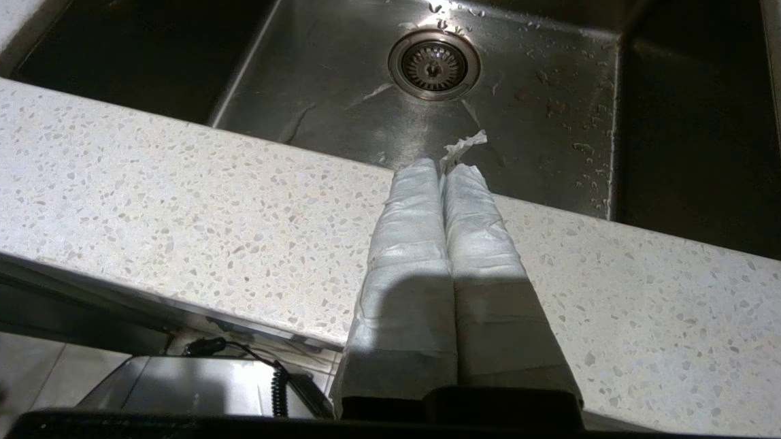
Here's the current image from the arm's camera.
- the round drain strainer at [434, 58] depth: 577 millimetres.
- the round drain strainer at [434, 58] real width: 118 millimetres.
